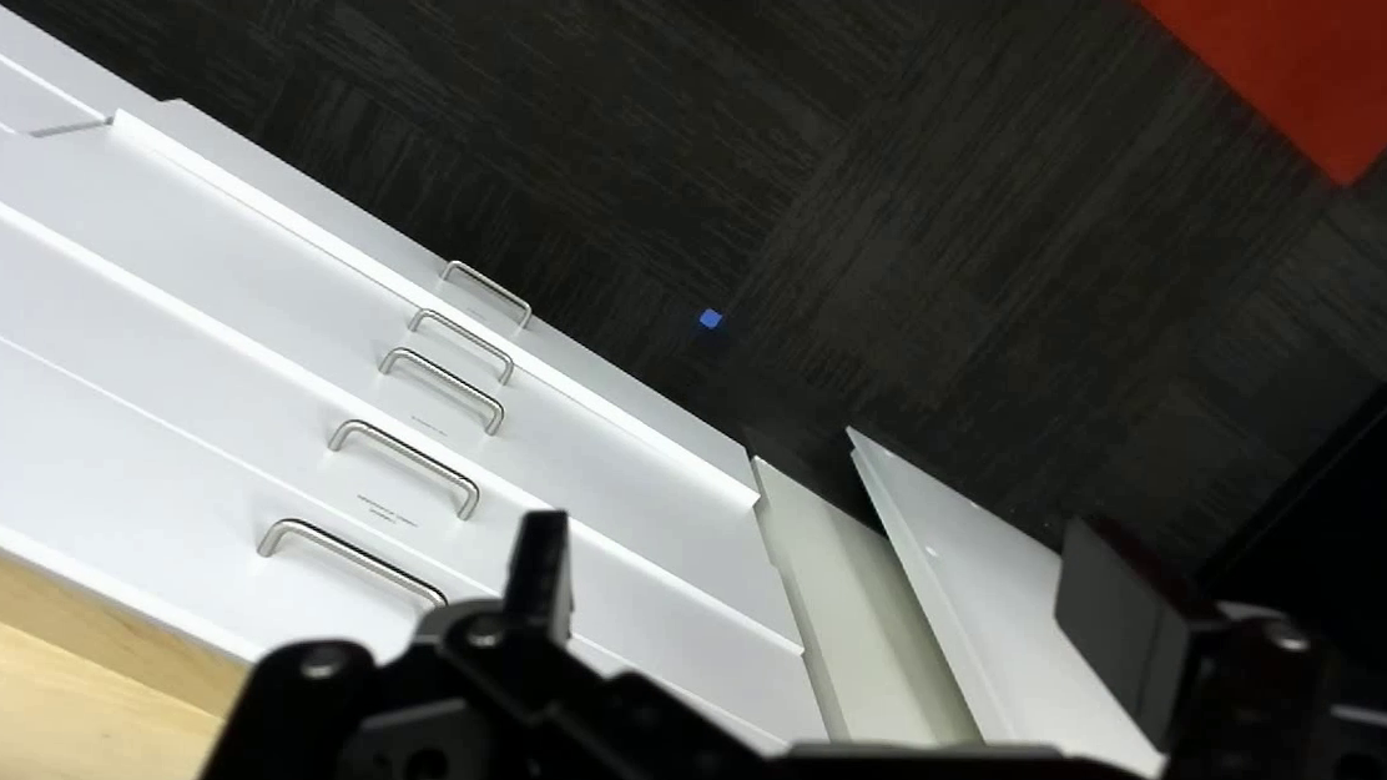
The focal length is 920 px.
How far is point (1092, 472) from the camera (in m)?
1.38
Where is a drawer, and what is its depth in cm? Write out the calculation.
Pixel: (207, 260)
Endpoints: (6, 143), (779, 584)
Apparent size = √((779 - 6)² + (584 - 143)²) = 890 px
Real size ≈ 76.6 cm
Depth = focal length · real size / apparent size = 920 · 76.6 / 890 = 79.2 cm
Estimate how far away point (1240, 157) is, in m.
1.20
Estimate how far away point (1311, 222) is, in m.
1.24
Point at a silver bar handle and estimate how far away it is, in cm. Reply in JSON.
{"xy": [289, 526], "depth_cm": 49.8}
